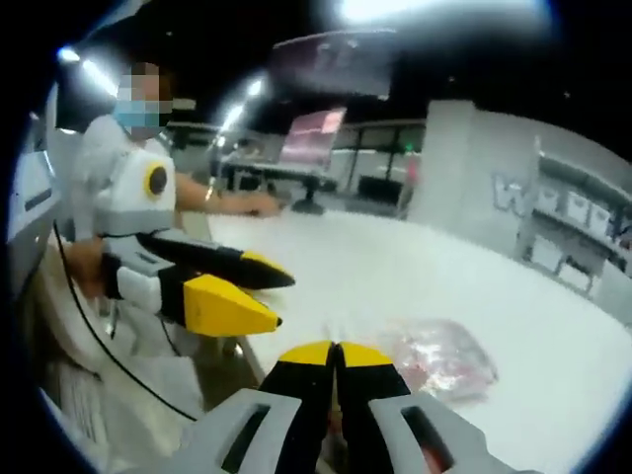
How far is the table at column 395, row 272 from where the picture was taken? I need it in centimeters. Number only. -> 29.7
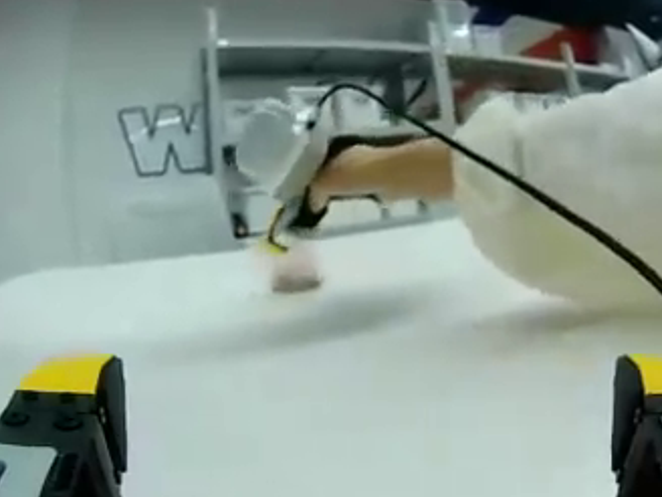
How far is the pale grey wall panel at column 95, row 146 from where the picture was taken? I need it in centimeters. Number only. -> 244.9
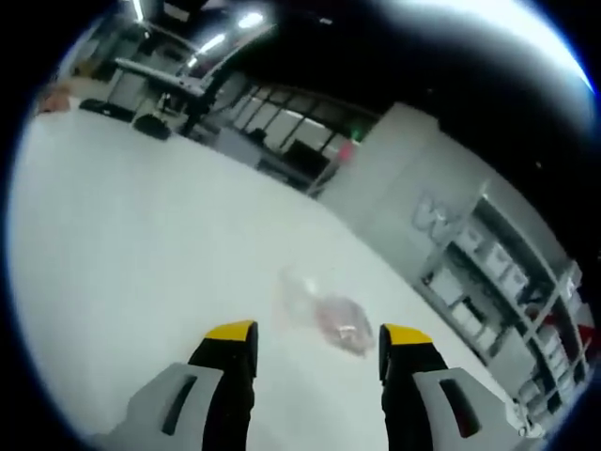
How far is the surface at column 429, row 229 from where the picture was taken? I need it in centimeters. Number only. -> 219.3
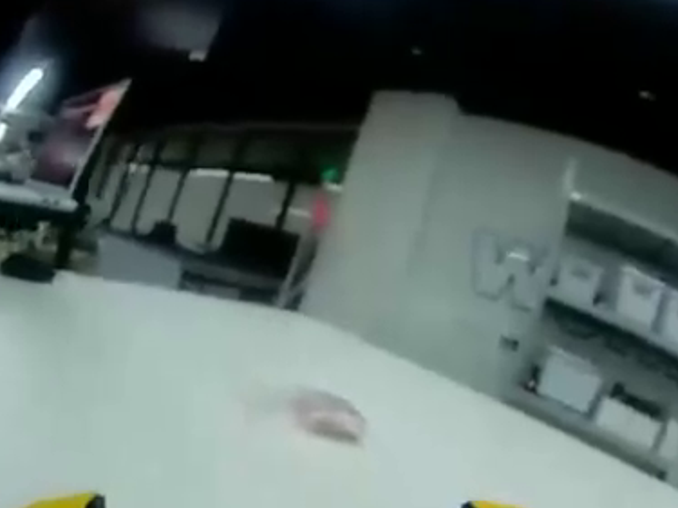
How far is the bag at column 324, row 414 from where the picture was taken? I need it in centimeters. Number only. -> 34.1
